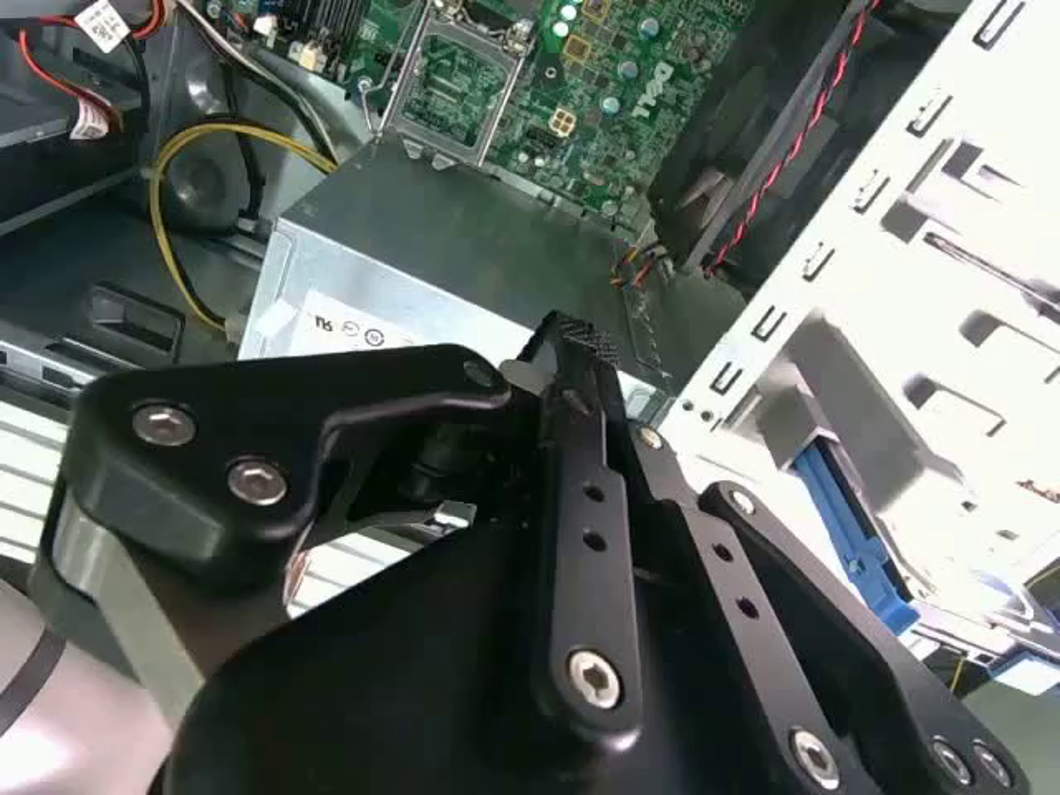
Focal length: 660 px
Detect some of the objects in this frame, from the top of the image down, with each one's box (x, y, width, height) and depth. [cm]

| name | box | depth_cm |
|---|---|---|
| red and black cable | [702, 0, 179, 278] | 16.6 |
| green motherboard | [325, 0, 429, 229] | 30.5 |
| red and black cable | [18, 30, 105, 99] | 25.7 |
| yellow cable | [149, 121, 189, 210] | 29.1 |

